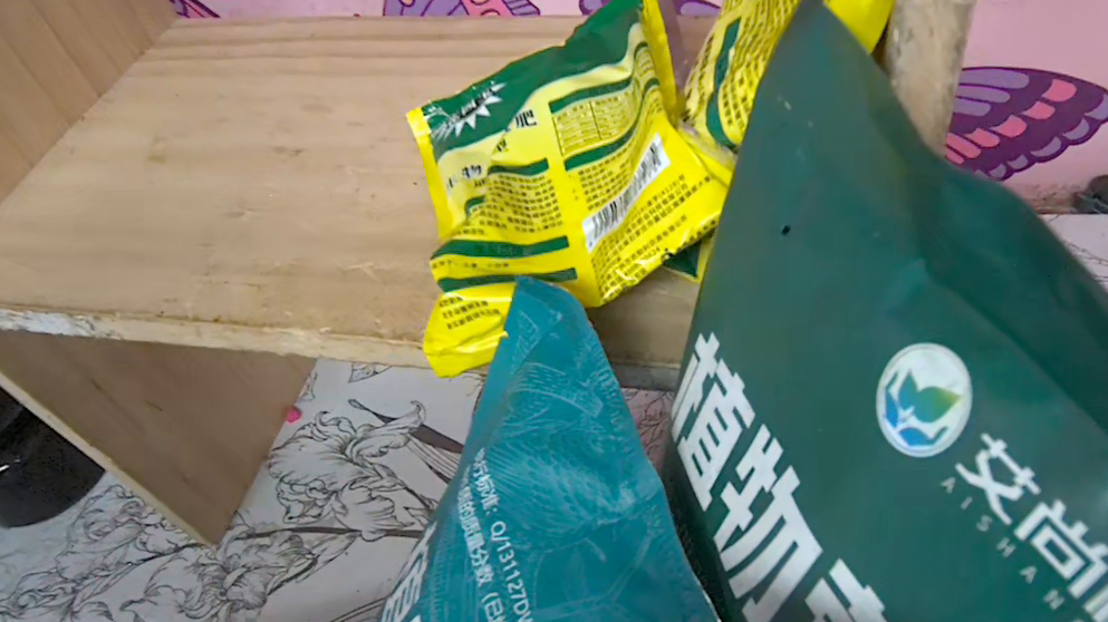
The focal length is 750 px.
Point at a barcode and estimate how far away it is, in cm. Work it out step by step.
Pixel: (601, 224)
Opposite edges: (587, 243), (663, 146)
Size in the image = √((663 − 587)² + (243 − 146)²) = 123 px
True size ≈ 3.7 cm
Distance = focal length × true size / size in the image = 750 × 3.7 / 123 = 22.6 cm
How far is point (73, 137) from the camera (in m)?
0.350
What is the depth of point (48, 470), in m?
0.480
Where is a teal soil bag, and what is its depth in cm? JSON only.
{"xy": [1032, 601], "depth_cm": 11.5}
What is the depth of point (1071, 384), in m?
0.109
